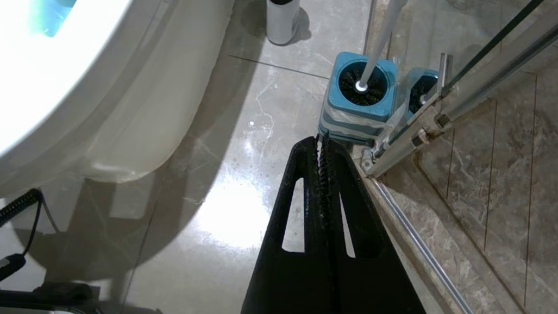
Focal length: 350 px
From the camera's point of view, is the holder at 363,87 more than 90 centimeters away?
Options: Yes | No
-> No
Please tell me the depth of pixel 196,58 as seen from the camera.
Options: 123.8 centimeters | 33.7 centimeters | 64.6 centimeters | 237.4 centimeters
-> 64.6 centimeters
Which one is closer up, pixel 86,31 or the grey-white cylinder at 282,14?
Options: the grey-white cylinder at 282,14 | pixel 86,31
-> pixel 86,31
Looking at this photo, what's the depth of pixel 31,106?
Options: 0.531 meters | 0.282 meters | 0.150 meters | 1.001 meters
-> 0.282 meters
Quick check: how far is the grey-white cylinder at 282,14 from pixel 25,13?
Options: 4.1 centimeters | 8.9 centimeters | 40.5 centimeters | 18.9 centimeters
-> 40.5 centimeters
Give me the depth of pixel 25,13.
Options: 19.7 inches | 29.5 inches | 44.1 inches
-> 19.7 inches
